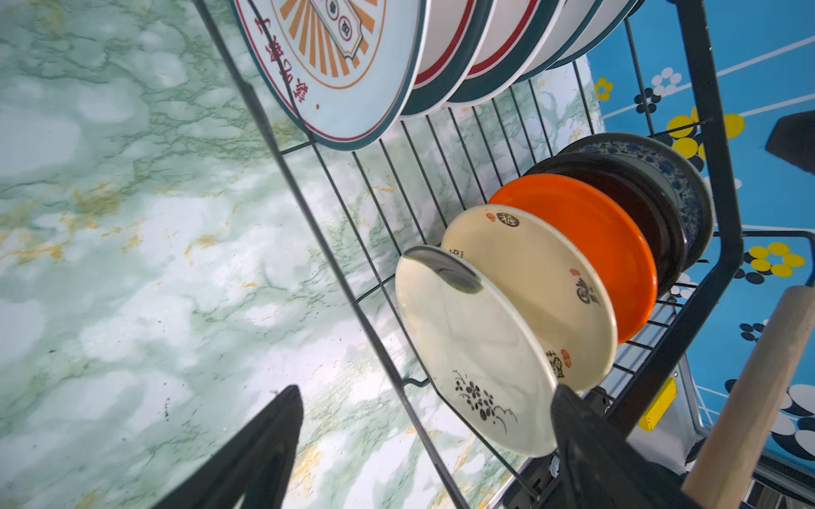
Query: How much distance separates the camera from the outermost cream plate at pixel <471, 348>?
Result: 7.6 inches
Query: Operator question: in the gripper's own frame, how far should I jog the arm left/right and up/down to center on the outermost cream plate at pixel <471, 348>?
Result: right 1.4 inches, down 2.4 inches
